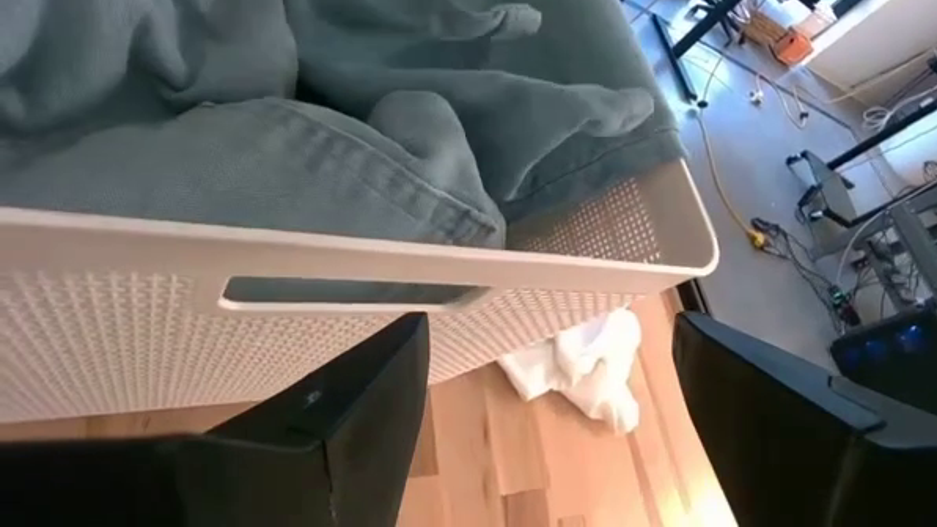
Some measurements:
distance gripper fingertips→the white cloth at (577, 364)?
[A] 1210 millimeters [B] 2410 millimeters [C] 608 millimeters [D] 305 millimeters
D

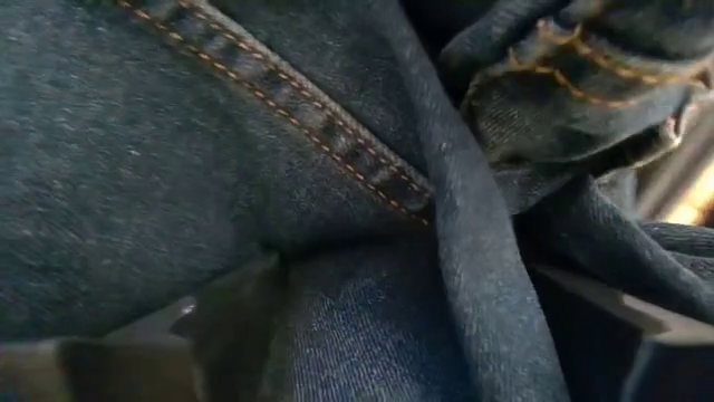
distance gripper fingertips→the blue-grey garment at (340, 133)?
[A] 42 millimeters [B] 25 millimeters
A

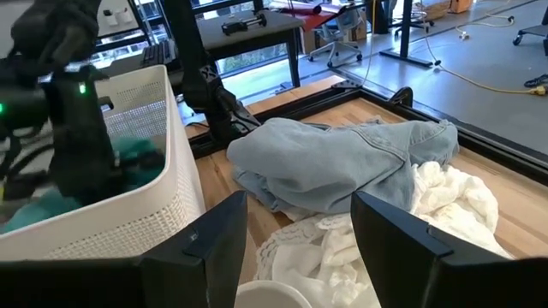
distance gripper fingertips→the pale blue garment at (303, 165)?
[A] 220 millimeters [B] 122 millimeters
A

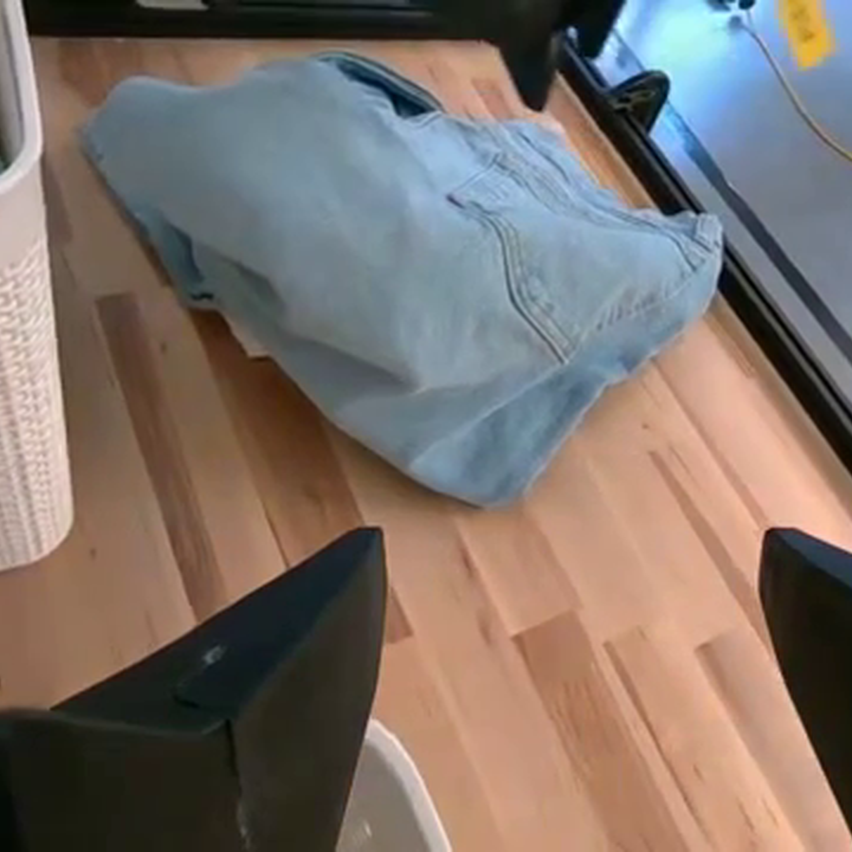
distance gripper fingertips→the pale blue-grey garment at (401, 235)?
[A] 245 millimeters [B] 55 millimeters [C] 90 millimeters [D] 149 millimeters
A

